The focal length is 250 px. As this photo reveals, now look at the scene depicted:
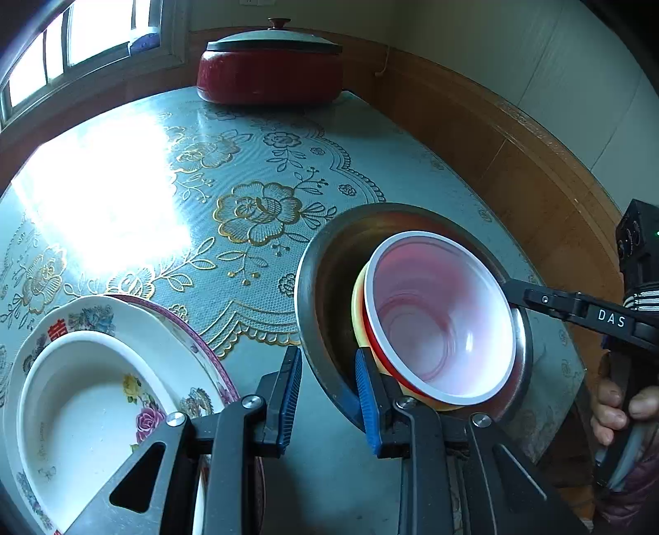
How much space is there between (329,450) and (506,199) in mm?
1079

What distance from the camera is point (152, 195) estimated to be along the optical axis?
0.722 feet

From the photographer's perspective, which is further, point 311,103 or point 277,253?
point 311,103

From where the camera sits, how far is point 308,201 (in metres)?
0.252

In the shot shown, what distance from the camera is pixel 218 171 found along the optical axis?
256 mm

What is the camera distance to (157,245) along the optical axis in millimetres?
189

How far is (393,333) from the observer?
172mm

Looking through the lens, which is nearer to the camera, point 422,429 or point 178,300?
point 422,429

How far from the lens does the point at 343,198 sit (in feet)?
0.872

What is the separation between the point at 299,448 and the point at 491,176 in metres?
1.130

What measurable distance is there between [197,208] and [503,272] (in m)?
0.285

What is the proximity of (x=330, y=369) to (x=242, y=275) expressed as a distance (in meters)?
0.114

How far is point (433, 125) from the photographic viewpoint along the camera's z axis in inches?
38.16

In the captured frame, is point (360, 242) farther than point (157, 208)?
No

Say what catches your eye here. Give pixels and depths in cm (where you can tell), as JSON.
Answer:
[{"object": "white dish", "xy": [74, 412]}, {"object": "steel basin", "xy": [325, 264], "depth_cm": 14.8}, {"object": "yellow bowl", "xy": [357, 301], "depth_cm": 13.3}, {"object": "table", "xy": [255, 136], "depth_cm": 31.6}, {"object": "tilted red-and-white bowl", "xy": [441, 317], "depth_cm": 17.7}]

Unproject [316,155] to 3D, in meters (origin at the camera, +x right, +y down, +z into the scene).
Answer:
(-0.016, -0.178, 0.308)

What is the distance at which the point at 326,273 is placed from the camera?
148 millimetres

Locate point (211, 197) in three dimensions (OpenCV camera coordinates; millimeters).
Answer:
(-121, -93, 232)
